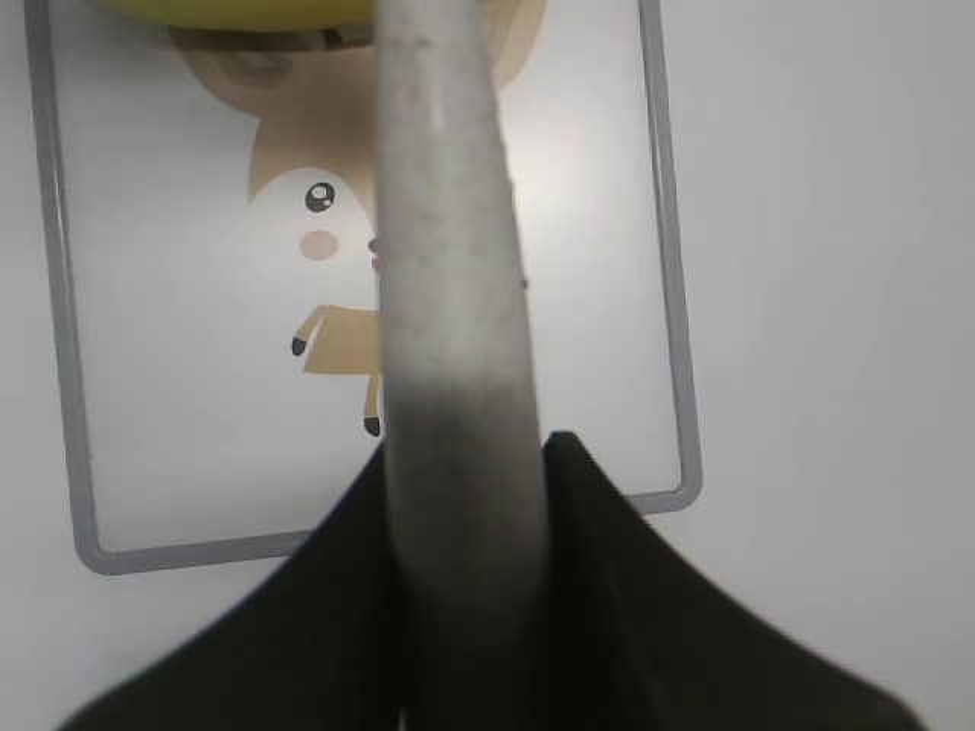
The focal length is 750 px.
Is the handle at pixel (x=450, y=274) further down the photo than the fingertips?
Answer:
No.
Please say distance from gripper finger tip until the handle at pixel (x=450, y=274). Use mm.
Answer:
About 50 mm.
